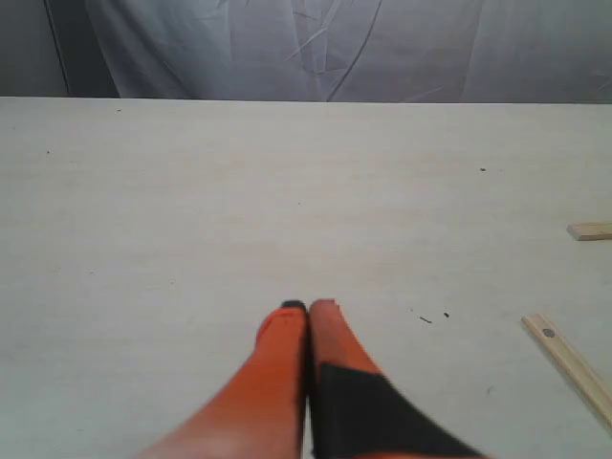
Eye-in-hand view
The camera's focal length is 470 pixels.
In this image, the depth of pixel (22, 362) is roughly 30 cm.
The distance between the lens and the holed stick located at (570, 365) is 32 cm.
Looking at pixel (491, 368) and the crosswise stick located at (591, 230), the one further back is the crosswise stick located at (591, 230).
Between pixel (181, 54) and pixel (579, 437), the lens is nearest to pixel (579, 437).
